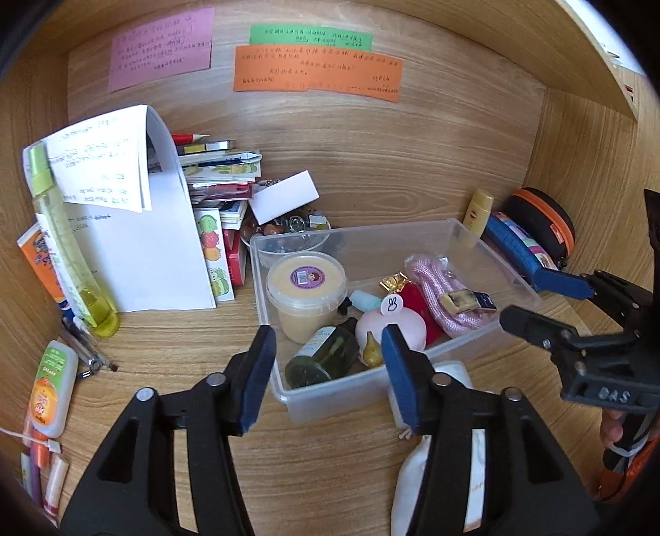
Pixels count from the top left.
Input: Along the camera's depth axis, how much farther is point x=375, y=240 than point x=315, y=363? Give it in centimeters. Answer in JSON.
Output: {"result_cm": 11.7}
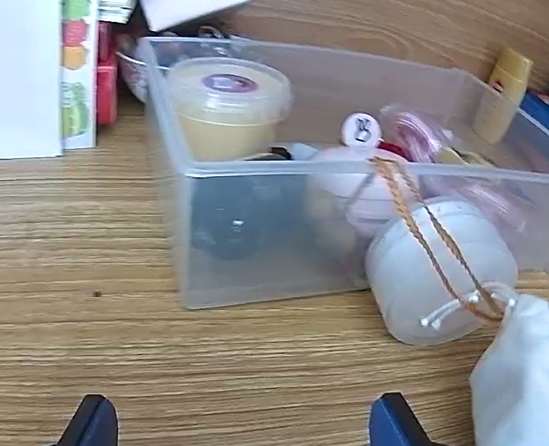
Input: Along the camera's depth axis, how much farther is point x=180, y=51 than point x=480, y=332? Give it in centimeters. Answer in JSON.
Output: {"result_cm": 5.1}
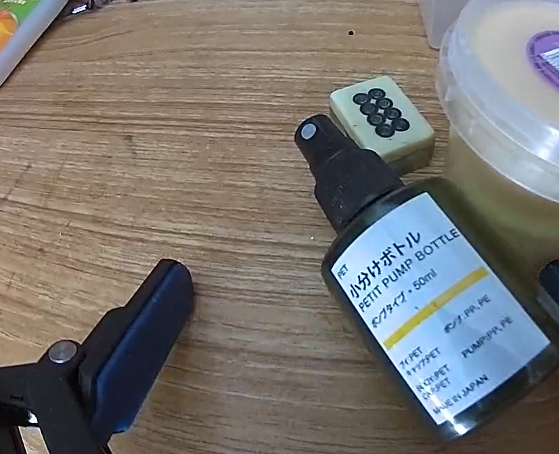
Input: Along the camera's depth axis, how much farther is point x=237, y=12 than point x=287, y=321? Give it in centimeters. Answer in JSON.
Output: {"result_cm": 8.5}
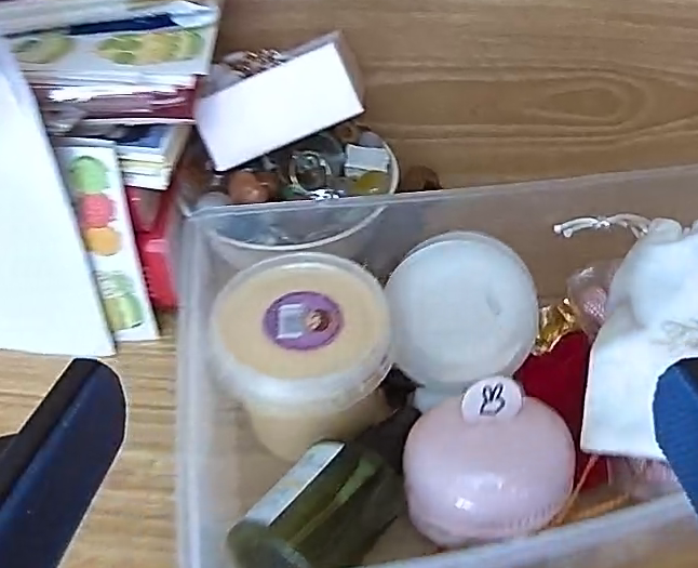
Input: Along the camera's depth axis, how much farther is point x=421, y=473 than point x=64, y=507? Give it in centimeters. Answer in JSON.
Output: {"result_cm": 13.0}
